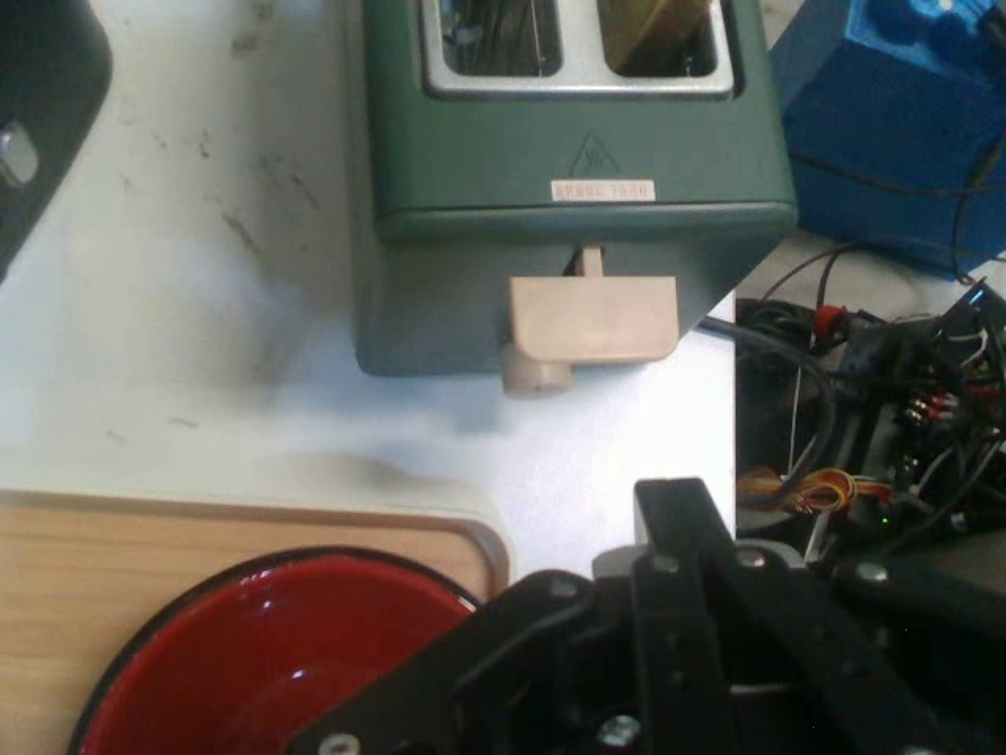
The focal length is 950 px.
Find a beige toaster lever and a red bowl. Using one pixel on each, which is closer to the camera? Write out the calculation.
Beige toaster lever: pixel (585, 318), depth: about 27.5 cm
Red bowl: pixel (277, 637), depth: about 33.8 cm
Compare the depths: 27.5 < 33.8
Answer: beige toaster lever
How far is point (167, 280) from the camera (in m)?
0.41
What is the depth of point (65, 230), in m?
0.41
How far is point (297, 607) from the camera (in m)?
0.33
